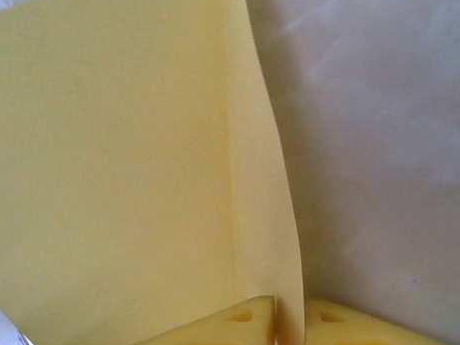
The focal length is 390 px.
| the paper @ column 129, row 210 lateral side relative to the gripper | left |
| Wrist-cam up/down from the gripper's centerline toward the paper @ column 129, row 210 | up |
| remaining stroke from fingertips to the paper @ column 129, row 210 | 2.1 cm |
